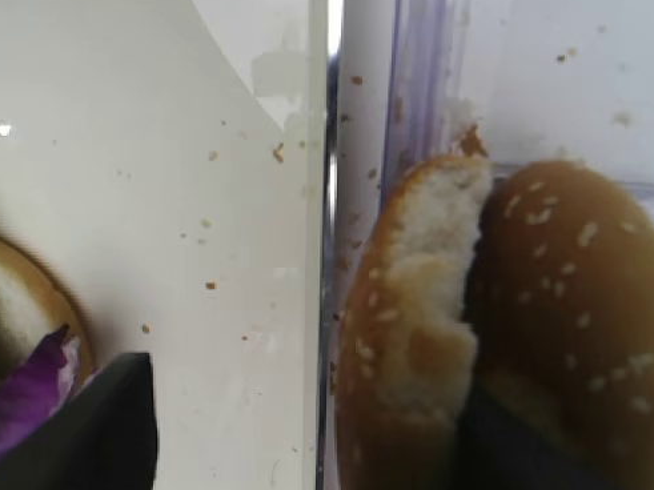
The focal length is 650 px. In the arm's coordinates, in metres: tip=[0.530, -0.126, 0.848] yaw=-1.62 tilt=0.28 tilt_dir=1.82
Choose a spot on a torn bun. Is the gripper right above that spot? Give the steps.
Torn bun: at (586, 316)
Going straight down, the gripper lands at: (354, 230)
Gap right in the image ≈ 0.048 m
Gap up in the image ≈ 0.022 m (measured parallel to the ground, though from here the point appears below the landing spot)
Image right, in the arm's axes = (cos(yaw), sin(yaw)) = (cos(-1.62), sin(-1.62)) = (-0.049, -0.999)
Image up, in the arm's axes = (-sin(yaw), cos(yaw)) = (0.999, -0.049)
Move = gap right × image right + gap up × image up = 0.048 × (-0.049, -0.999) + 0.022 × (0.999, -0.049) = (0.020, -0.049) m
Target = tip + move = (0.530, -0.126) + (0.020, -0.049) = (0.550, -0.175) m
Length of the move = √(0.020² + (-0.049)²) = 0.053 m
Lined up (within 0.02 m)? 0.053 ≥ 0.02, so no
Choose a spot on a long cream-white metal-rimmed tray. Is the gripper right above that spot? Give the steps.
Long cream-white metal-rimmed tray: at (125, 129)
Going straight down, the gripper lands at: (354, 230)
Gap right in the image ≈ -0.066 m
Gap up in the image ≈ 0.024 m
Image right, in the arm's axes = (cos(yaw), sin(yaw)) = (cos(-1.62), sin(-1.62)) = (-0.049, -0.999)
Image up, in the arm's axes = (-sin(yaw), cos(yaw)) = (0.999, -0.049)
Move = gap right × image right + gap up × image up = -0.066 × (-0.049, -0.999) + 0.024 × (0.999, -0.049) = (0.027, 0.065) m
Target = tip + move = (0.530, -0.126) + (0.027, 0.065) = (0.557, -0.061) m
Length of the move = √(0.027² + 0.065²) = 0.070 m
Lined up (within 0.02 m)? 0.070 ≥ 0.02, so no
